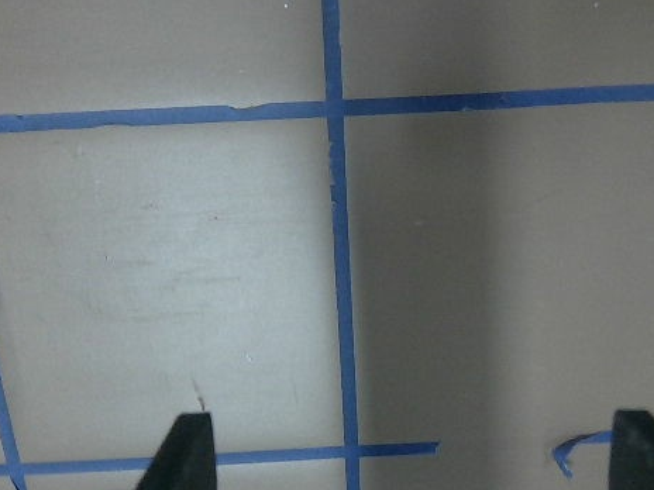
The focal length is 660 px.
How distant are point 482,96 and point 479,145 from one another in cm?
2.9

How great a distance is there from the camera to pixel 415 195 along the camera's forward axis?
1.347 ft

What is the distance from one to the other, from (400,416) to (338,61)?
24.0 cm

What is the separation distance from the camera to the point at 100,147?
0.41 metres

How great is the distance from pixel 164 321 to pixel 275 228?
98 mm

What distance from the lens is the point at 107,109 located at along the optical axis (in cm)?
40.0

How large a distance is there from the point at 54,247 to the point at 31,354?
7.8 cm

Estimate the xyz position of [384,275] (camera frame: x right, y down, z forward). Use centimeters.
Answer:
(3.7, 2.0, 42.6)

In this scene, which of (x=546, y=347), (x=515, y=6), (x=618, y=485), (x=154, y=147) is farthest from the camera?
(x=546, y=347)

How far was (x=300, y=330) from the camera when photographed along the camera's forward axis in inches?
17.26

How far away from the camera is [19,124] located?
0.40m

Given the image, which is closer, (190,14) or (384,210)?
(190,14)

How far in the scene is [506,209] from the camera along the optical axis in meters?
0.41

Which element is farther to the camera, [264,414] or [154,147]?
[264,414]

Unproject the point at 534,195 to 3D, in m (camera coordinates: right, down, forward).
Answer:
(0.130, -0.031, 0.409)

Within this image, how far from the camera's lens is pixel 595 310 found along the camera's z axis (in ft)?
1.41

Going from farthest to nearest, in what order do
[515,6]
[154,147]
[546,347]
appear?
[546,347], [154,147], [515,6]

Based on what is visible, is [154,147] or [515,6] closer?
[515,6]

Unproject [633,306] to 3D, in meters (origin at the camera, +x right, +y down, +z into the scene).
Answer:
(0.204, 0.041, 0.428)

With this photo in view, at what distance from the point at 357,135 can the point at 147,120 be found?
0.411 feet

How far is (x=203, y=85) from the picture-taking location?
0.40 m

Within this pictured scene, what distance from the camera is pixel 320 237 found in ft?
1.38

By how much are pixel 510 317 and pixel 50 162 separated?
0.31 metres
